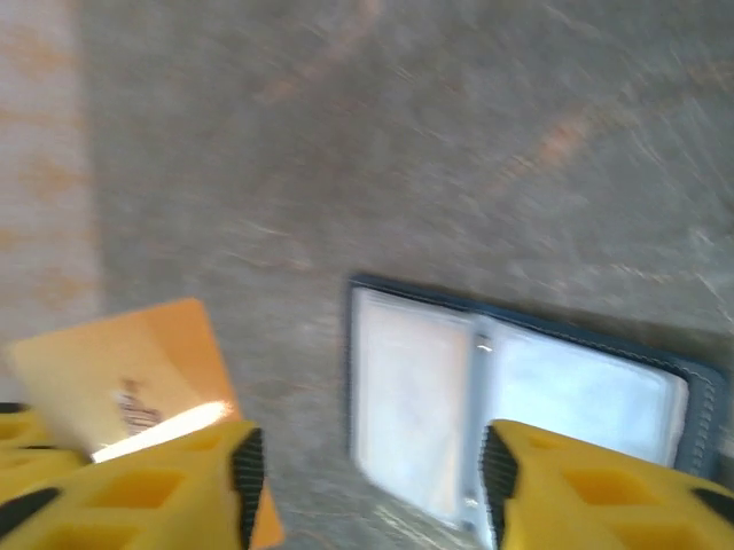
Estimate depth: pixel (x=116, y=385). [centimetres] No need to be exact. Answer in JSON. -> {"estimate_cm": 12}
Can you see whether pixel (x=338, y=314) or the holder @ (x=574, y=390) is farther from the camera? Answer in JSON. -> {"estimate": "pixel (x=338, y=314)"}
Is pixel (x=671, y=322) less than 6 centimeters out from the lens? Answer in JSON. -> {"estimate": false}
